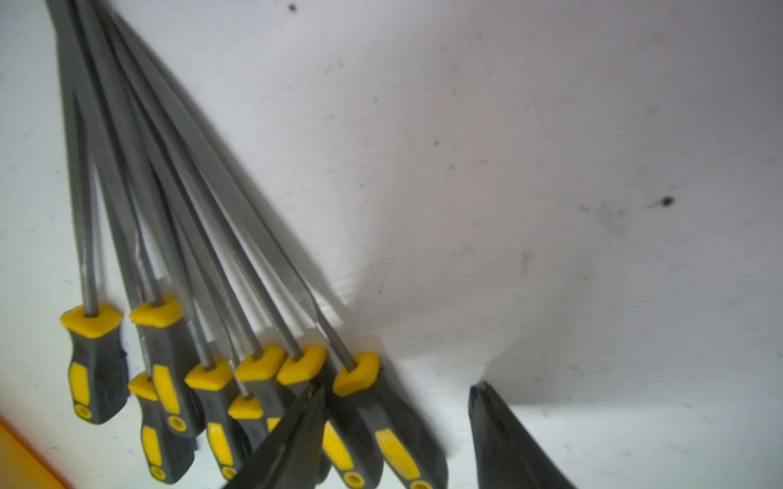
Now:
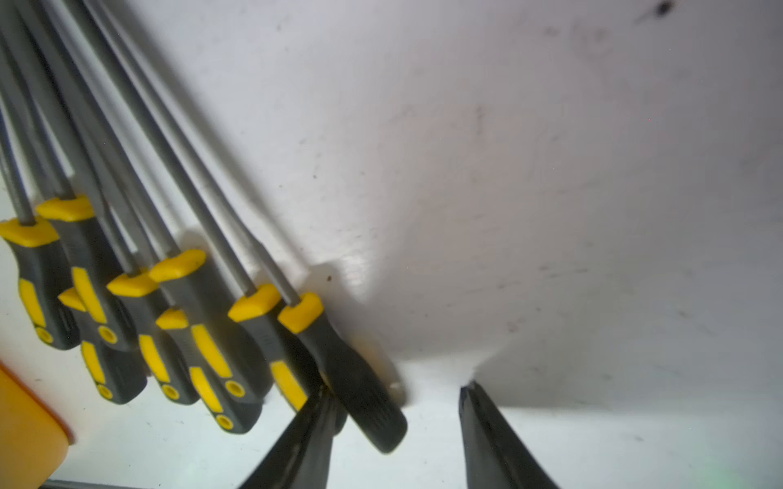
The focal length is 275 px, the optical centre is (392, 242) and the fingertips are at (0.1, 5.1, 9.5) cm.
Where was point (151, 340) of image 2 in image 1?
[220, 427]
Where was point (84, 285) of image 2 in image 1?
[163, 380]
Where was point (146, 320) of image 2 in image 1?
[217, 409]
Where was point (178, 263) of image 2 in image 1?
[264, 365]
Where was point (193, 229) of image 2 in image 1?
[274, 328]
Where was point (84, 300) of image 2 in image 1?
[158, 393]
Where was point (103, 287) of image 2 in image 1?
[181, 382]
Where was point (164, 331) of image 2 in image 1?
[234, 420]
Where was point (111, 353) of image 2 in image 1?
[170, 436]
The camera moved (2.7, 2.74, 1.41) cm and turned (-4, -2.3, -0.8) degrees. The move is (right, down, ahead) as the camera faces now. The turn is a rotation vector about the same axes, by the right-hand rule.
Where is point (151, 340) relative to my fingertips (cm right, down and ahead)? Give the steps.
Match in image 1: (220, 427)
Lens distortion: small
Without the rotation = (220, 427) rotated by (4, 2.3, 0.8) degrees = (239, 394)
Disparity in x = 239 − 151 = 88 px
Pixels from centre = 239 − 392 = -153 px
Depth = (focal length × move right − pixels from centre × move ahead) ÷ disparity = (275 × 2.7 − (-153) × 1.41) ÷ 88 = (742.5 − (-215.73)) ÷ 88 = 958.23 ÷ 88 = 10.9 cm
Right of the camera ≈ -9.6 cm
Down from the camera ≈ 3.6 cm
Offset = (right, down, depth) − fingertips = (-9.6, 3.6, 10.9) − (0.1, 5.1, 9.5) = (-9.7, -1.5, 1.4) cm
Is that point where the fingertips would close? no
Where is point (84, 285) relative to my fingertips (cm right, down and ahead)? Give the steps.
Match in image 1: (163, 380)
Lens distortion: small
Without the rotation = (163, 380) rotated by (4, 2.3, 0.8) degrees = (186, 350)
Disparity in x = 186 − 84 = 102 px
Pixels from centre = 186 − 392 = -206 px
Depth = (focal length × move right − pixels from centre × move ahead) ÷ disparity = (275 × 2.7 − (-206) × 1.41) ÷ 102 = (742.5 − (-290.46)) ÷ 102 = 1032.96 ÷ 102 = 10.1 cm
Right of the camera = (x − centre x) × depth ÷ focal length = (84 − 392) × 10.1 ÷ 275 = -11.3 cm
Down from the camera = (y − centre y) × depth ÷ focal length = (285 − 242) × 10.1 ÷ 275 = 1.6 cm
Offset = (right, down, depth) − fingertips = (-11.3, 1.6, 10.1) − (0.1, 5.1, 9.5) = (-11.4, -3.5, 0.6) cm
Is that point where the fingertips would close? no
